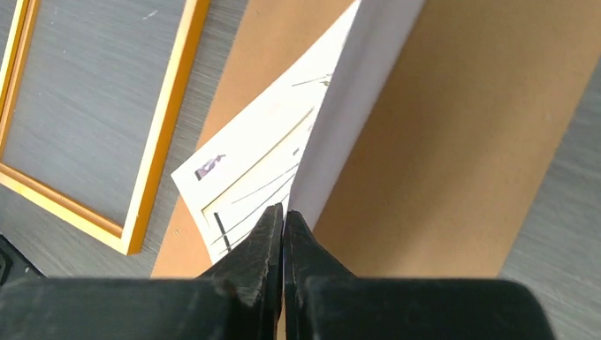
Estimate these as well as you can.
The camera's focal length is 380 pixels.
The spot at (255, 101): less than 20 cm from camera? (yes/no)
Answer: No.
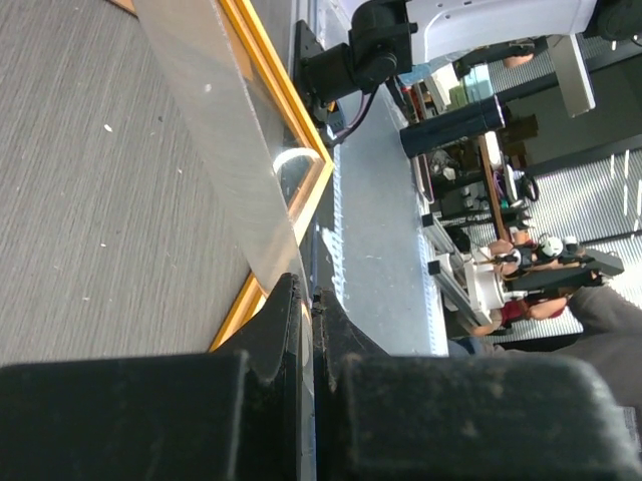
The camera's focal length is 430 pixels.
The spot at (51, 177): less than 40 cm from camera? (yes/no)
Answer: Yes.
